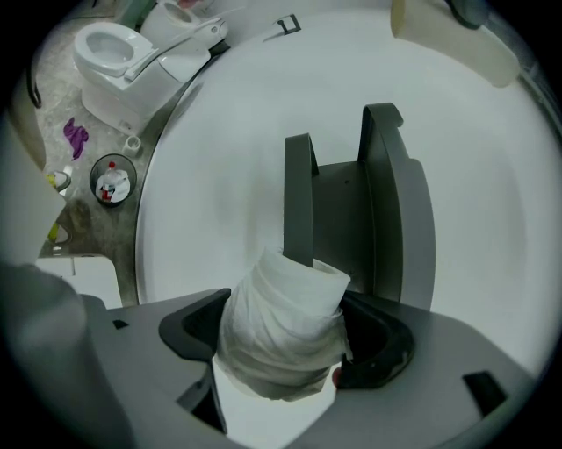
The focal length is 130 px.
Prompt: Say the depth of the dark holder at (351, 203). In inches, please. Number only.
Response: 5.8

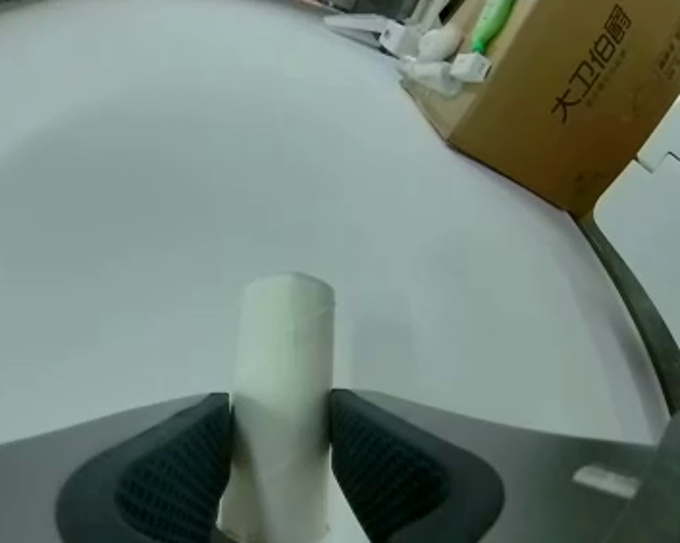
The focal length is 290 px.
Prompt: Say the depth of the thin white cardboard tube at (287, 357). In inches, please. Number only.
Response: 4.2

